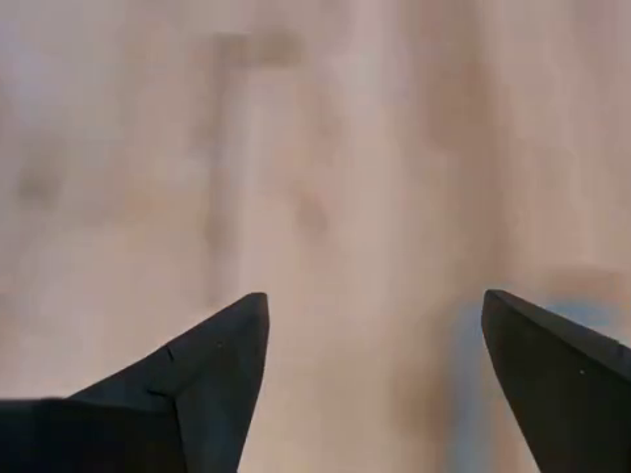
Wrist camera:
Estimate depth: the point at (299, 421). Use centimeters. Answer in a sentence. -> The distance between the lens and the point at (299, 421) is 23.1cm.
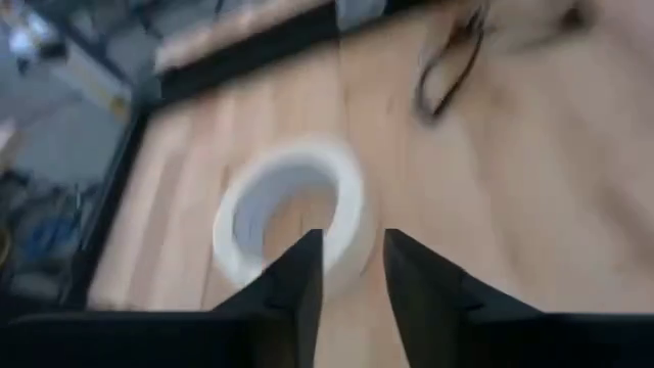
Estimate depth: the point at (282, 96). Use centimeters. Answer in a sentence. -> The distance between the lens and the point at (282, 96) is 35.4cm.
